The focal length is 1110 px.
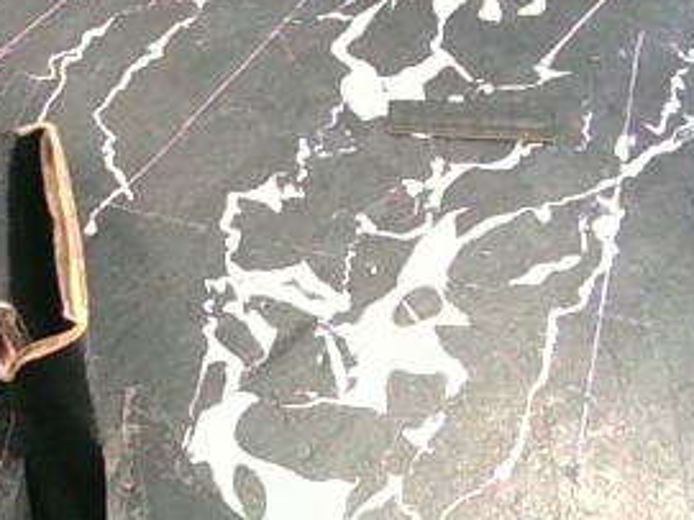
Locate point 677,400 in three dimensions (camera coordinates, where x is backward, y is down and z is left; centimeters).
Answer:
(-18.6, 2.2, -5.0)

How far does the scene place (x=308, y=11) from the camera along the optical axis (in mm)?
223

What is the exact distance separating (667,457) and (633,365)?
0.02m

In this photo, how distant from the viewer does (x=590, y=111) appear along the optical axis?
0.21m

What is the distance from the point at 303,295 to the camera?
0.624 feet

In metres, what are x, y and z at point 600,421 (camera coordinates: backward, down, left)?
(-0.183, 0.025, -0.038)

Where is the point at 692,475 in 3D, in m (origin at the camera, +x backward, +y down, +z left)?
(-0.180, 0.033, -0.051)

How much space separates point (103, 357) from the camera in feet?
0.59

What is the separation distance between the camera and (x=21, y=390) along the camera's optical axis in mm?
121

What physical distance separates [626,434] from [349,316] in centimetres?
4.6

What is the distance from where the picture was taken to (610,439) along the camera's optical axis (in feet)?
0.60

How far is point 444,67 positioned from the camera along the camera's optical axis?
21.7 cm

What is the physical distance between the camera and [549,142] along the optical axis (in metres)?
0.21

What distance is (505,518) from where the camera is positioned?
6.84 inches

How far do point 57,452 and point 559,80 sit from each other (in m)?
0.13

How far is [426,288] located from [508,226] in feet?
0.06
